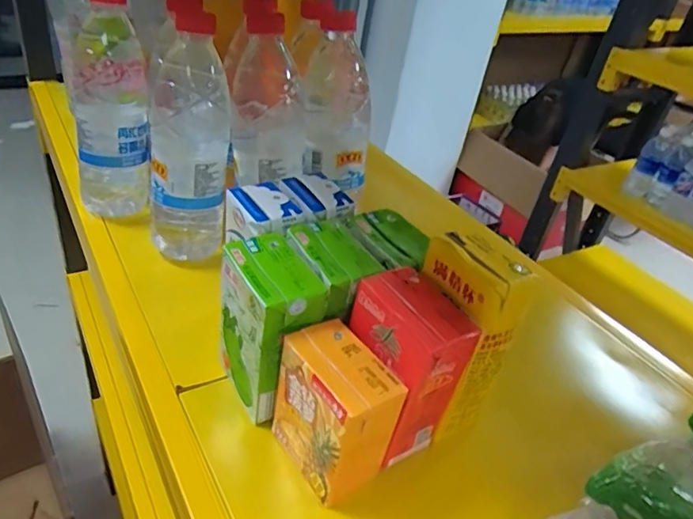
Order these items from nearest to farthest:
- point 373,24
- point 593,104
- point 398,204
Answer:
point 398,204
point 593,104
point 373,24

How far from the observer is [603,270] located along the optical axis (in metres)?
2.125

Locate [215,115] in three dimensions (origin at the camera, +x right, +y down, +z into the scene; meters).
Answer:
(-0.114, -0.125, 0.459)

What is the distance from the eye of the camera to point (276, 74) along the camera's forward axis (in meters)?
0.468

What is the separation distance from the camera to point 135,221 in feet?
1.705

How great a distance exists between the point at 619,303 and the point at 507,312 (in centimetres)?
207.4

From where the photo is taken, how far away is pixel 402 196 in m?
0.659

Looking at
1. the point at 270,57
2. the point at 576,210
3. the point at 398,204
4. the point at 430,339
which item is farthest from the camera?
the point at 576,210

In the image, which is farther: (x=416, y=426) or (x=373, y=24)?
(x=373, y=24)

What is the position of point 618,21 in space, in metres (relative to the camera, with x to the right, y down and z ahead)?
(0.809, -0.713, 1.682)

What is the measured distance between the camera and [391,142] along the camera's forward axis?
9.179 ft

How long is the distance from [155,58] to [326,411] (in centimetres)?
35.7

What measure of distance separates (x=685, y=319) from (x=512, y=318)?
6.894 feet

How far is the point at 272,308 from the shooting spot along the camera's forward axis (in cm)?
29.8

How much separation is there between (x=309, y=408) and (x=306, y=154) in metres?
0.260

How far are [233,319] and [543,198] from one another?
1.808 metres

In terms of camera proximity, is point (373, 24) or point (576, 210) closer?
point (576, 210)

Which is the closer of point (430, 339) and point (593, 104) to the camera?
point (430, 339)

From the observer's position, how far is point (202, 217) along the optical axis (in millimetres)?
467

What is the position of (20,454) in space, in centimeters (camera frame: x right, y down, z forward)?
(-86.5, 51.8, 136.1)

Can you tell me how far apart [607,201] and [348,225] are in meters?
1.716

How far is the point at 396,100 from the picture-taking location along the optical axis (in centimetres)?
266.0

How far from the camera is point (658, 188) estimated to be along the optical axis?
1.692 m
